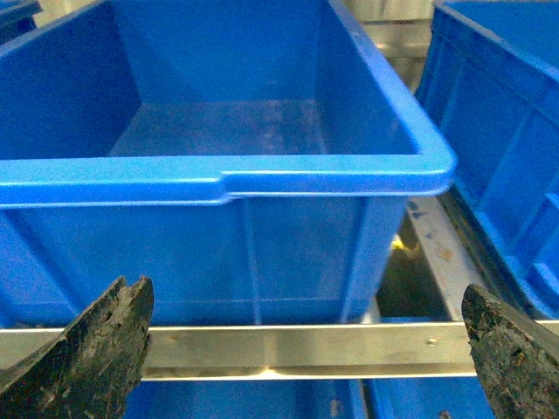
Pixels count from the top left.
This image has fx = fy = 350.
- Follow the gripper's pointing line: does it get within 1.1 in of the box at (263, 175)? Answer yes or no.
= Yes.
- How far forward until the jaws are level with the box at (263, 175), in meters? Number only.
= 0.071
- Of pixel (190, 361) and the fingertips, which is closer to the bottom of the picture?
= Pixel (190, 361).
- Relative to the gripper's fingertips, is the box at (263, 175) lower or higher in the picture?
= Higher.
